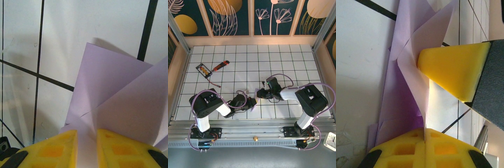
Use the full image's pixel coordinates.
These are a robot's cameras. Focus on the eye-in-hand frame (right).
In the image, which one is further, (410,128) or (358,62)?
(410,128)

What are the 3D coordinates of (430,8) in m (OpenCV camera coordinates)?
(0.009, -0.066, 0.121)

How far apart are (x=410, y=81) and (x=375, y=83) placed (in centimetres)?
2.6

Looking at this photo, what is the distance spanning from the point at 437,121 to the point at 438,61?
82mm

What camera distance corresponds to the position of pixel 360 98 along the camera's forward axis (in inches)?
2.62

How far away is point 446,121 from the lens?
0.552ft

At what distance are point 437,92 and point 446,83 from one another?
6.5 cm

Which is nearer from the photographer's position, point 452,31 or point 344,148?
point 344,148

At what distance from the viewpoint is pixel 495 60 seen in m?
0.070

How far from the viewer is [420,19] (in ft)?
0.353

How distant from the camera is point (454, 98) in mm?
190

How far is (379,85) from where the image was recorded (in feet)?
0.253

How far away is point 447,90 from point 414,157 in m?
0.039

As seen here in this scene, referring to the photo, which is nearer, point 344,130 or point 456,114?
point 344,130

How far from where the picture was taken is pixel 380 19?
0.250 ft

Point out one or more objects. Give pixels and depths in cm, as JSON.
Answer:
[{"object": "paper", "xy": [401, 105], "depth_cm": 9.1}]

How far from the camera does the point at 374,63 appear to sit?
0.241 ft

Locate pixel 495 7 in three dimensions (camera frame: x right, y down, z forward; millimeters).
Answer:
(311, -316, 568)
